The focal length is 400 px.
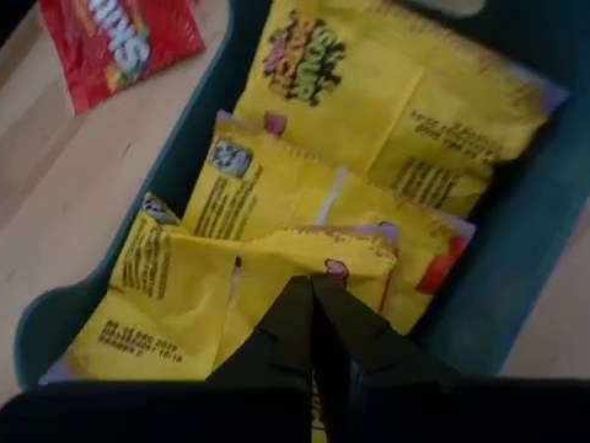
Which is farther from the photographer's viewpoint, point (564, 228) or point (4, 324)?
point (4, 324)

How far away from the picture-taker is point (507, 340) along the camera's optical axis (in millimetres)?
86

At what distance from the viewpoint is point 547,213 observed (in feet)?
0.30

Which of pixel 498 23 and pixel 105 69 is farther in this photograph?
pixel 105 69

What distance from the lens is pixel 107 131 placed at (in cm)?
17.2

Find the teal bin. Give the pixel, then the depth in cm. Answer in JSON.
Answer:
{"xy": [559, 185], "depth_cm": 9.2}

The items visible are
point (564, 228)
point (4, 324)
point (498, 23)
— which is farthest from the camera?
point (4, 324)

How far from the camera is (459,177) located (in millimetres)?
110

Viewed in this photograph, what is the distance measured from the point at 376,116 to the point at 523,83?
0.04 metres

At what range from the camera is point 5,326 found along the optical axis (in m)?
0.17

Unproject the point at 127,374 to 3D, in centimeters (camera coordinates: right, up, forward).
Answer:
(-5.1, -4.7, 11.7)

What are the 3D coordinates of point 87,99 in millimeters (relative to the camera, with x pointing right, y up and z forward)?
(-94, 56, 175)

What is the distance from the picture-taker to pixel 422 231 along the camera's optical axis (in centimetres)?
10.6

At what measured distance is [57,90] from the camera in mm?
179

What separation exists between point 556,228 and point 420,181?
0.03 metres

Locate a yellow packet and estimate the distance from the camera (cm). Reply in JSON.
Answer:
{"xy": [309, 261], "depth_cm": 10.4}

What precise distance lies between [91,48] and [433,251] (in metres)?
0.17

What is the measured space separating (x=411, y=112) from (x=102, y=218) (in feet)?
0.43

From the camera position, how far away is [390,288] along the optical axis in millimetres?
106
